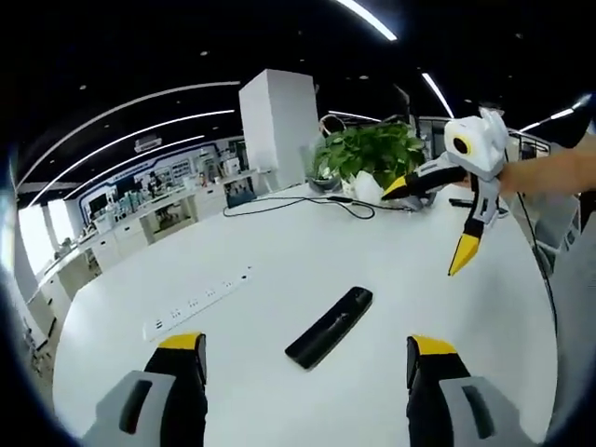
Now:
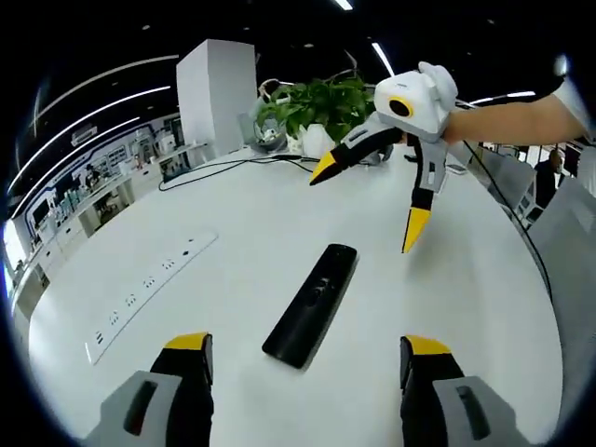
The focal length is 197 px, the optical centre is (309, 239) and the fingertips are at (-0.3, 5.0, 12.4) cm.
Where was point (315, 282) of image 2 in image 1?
[334, 313]
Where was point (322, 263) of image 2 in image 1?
[344, 299]
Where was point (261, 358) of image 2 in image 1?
[283, 358]
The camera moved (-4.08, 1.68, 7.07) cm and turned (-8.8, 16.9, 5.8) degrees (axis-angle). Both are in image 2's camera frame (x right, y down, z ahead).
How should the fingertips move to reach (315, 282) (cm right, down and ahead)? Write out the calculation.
Match in image 1: (334, 313)
Lens distortion: too large to triangulate
Depth by eye ≈ 19.7 cm
Right of the camera = (x - centre x) * depth / focal length = (315 - 309) * 19.7 / 197 = 0.6 cm
Down from the camera = (y - centre y) * depth / focal length = (282 - 239) * 19.7 / 197 = 4.3 cm
Offset = (right, down, depth) - fingertips = (0.6, 4.3, 19.7) - (-0.3, 5.0, 12.4) = (0.9, -0.7, 7.3) cm
Between the fingers? no
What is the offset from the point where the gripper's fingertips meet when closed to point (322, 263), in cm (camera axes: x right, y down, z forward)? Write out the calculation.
Match in image 1: (344, 299)
Lens distortion: too large to triangulate
Depth by eye ≈ 22.0 cm
Right of the camera = (x - centre x) * depth / focal length = (322 - 309) * 22.0 / 197 = 1.5 cm
Down from the camera = (y - centre y) * depth / focal length = (263 - 239) * 22.0 / 197 = 2.7 cm
Offset = (right, down, depth) - fingertips = (1.5, 2.7, 22.0) - (-0.3, 5.0, 12.4) = (1.8, -2.3, 9.6) cm
Between the fingers? no
